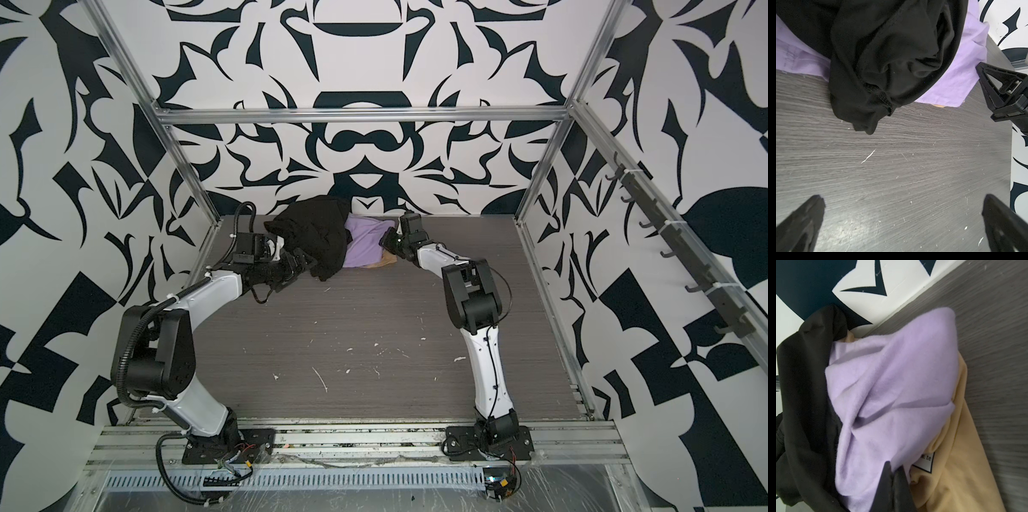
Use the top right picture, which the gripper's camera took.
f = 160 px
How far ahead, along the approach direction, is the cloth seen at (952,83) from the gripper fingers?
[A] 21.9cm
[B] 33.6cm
[A] 21.9cm

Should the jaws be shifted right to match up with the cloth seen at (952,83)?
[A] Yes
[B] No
[A] Yes

